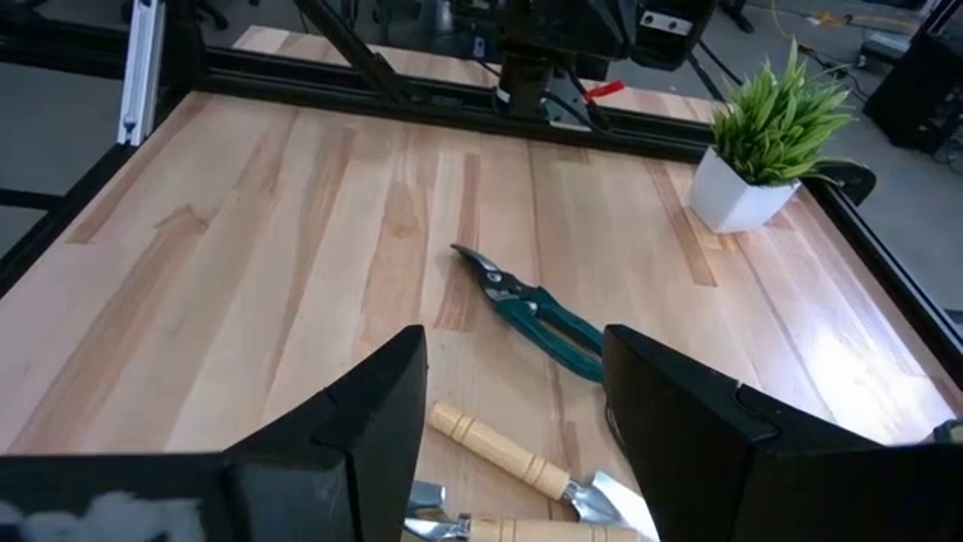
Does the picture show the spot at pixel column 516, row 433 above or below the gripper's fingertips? Below.
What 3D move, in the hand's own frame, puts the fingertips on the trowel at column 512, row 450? Right: 0.009 meters / down: 0.148 meters / forward: 0.138 meters.
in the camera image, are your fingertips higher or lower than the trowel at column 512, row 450 Higher.
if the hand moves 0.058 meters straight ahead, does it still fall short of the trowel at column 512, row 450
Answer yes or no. Yes.
